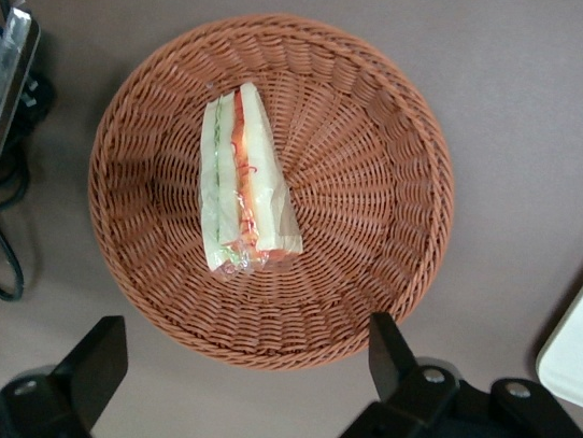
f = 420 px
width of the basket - 290mm
